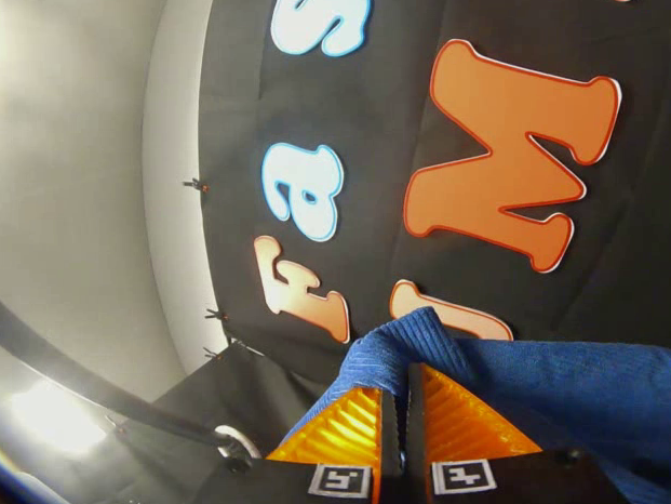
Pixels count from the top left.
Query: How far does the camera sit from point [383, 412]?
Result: 11.0cm
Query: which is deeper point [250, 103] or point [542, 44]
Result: point [250, 103]
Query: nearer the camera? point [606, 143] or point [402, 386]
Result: point [402, 386]
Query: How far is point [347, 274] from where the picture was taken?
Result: 86.8cm
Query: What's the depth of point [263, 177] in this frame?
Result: 88.8cm
